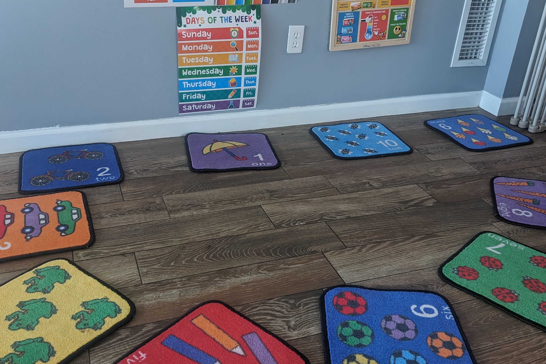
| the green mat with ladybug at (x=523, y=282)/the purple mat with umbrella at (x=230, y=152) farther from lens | purple mat with umbrella |
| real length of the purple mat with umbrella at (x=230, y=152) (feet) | 1.0 |
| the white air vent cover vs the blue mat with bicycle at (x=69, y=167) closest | blue mat with bicycle |
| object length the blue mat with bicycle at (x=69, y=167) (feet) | 1.1 |
